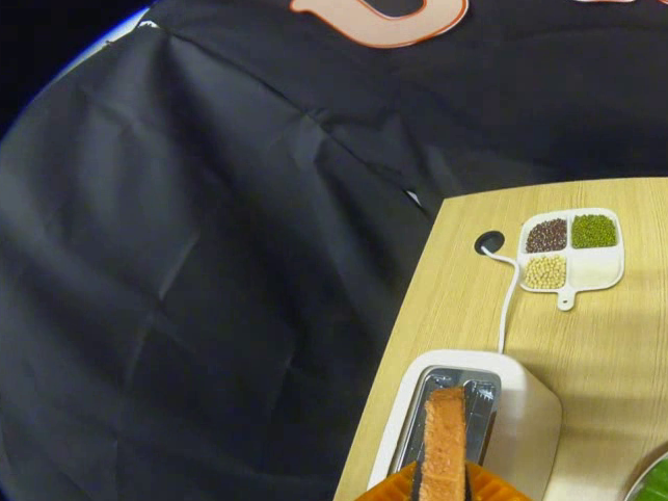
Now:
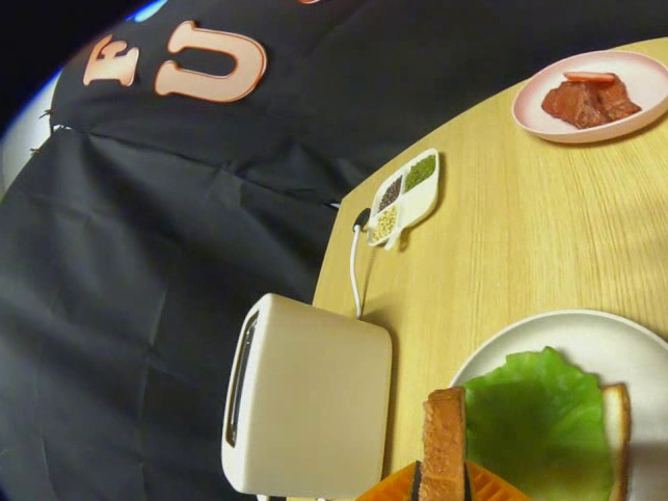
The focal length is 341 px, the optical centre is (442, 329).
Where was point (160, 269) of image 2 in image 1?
[194, 210]
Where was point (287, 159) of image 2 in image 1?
[381, 128]
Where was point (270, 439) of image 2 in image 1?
out of view
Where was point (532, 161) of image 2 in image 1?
out of view
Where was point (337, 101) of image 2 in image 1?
[498, 100]
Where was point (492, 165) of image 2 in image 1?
out of view
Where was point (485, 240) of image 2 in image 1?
out of view
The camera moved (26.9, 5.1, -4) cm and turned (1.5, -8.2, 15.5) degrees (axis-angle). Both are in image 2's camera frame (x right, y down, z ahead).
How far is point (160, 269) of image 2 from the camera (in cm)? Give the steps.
Match in image 1: (194, 210)
Lens distortion: too large to triangulate
Depth by eye ≈ 72.8 cm
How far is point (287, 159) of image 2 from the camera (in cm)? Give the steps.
Match in image 1: (381, 128)
Lens distortion: too large to triangulate
Depth by eye ≈ 80.7 cm
